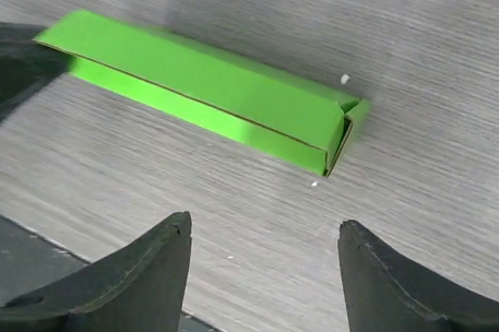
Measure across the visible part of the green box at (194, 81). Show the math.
Actual size ~ 13.1 cm
Edges: (51, 27), (349, 140)
Size in the image = sqrt((349 - 51)**2 + (140 - 27)**2) = 319 px
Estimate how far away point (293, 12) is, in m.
0.230
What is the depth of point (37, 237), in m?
0.332
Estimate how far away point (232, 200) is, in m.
0.271
